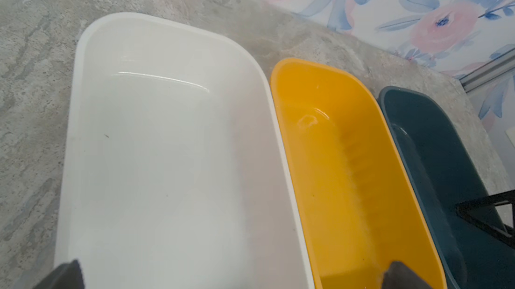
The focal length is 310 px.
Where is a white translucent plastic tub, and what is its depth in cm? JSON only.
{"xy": [181, 227], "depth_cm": 25.5}
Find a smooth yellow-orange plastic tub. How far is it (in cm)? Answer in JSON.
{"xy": [358, 209], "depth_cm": 36.5}
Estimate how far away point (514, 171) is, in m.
0.69
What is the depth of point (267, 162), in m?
0.27
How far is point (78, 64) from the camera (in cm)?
20.8
